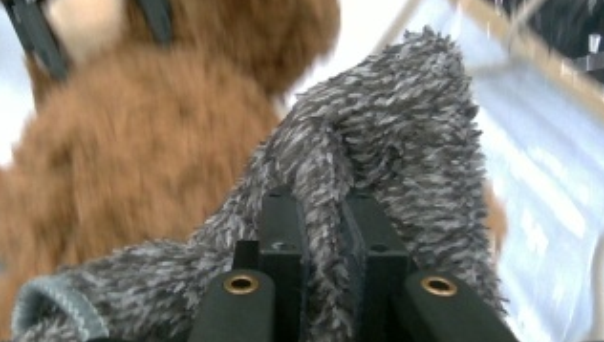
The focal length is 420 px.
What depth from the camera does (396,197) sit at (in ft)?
0.33

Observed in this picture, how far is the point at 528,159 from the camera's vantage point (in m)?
0.33

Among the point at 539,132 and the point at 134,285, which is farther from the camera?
the point at 539,132

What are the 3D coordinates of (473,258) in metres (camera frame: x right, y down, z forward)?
(0.038, 0.019, 0.094)

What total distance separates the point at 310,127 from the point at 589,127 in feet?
1.20

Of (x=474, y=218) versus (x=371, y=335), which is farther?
(x=474, y=218)

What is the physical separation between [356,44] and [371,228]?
0.37 m

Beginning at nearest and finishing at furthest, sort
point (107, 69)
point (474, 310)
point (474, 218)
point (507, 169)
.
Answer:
point (474, 310)
point (474, 218)
point (107, 69)
point (507, 169)

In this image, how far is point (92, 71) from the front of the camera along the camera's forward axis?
0.18 m

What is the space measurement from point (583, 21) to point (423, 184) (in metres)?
0.36

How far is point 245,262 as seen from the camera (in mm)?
80

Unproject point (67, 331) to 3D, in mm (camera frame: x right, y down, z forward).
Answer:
(-43, 29, 71)

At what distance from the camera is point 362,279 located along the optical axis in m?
0.07

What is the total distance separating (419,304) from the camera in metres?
0.06

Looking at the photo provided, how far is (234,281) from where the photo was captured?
0.07 m

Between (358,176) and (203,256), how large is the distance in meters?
0.04

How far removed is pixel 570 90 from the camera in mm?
403

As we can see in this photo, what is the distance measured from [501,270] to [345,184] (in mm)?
200

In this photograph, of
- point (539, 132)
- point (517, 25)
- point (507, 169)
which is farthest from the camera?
point (517, 25)

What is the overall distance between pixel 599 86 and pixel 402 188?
1.240 ft

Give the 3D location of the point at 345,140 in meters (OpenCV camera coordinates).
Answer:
(0.010, -0.008, 0.105)

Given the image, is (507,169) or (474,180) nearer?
(474,180)

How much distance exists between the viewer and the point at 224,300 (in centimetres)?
6.3
